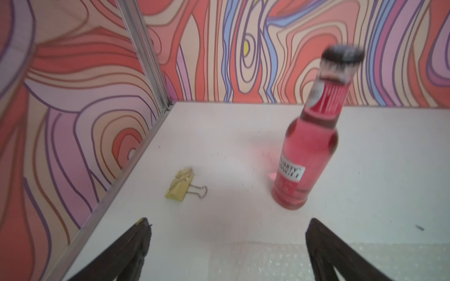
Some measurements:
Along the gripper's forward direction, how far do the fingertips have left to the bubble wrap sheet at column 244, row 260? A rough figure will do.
The bubble wrap sheet at column 244, row 260 is 6 cm ahead.
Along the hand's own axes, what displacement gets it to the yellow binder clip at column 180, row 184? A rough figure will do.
The TCP reaches the yellow binder clip at column 180, row 184 after a tool-frame translation of 8 cm left, 11 cm down and 15 cm forward.
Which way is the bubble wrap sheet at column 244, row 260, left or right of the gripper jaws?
Right!
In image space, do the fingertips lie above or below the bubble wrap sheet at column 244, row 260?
In the camera image, the fingertips are above the bubble wrap sheet at column 244, row 260.
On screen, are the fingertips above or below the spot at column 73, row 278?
In the photo, the fingertips are above the spot at column 73, row 278.
